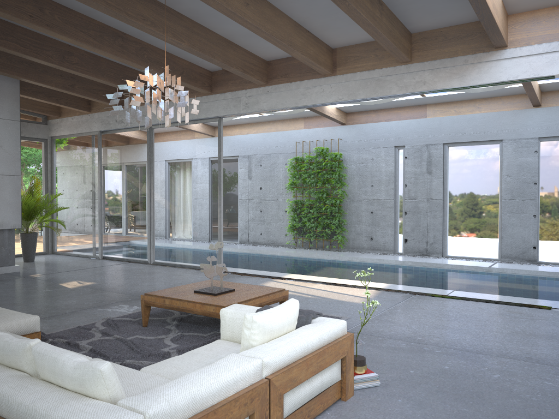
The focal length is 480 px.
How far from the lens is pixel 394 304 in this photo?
5996 mm

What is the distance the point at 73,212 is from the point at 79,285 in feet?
13.5

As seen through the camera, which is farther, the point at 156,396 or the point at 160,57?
the point at 160,57

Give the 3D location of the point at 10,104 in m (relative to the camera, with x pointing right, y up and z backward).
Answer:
(-4.71, 1.84, -8.46)

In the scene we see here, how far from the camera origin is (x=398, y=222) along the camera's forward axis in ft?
36.5

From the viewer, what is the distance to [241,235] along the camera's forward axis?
13587 mm

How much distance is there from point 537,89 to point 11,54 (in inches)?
360

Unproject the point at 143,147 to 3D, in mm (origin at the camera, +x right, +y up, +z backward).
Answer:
(-2723, 1250, -9680)

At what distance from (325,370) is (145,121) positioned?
2.60 meters

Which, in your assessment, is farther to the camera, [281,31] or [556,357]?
[281,31]

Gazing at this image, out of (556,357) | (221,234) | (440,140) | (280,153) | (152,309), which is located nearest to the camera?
(556,357)

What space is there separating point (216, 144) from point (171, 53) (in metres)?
1.73

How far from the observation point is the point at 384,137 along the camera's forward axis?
11.2 m

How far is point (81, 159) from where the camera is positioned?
10.7 metres

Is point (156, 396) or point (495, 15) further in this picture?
point (495, 15)

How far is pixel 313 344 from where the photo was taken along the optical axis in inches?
111

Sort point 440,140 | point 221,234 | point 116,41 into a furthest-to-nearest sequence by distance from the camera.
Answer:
point 440,140, point 221,234, point 116,41

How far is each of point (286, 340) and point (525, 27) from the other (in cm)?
505

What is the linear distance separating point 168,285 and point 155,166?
308 centimetres

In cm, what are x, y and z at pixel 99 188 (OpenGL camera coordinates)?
(-384, 45, -1033)

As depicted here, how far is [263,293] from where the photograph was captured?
4.87 m

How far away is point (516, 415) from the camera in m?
2.92

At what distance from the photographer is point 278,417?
247cm
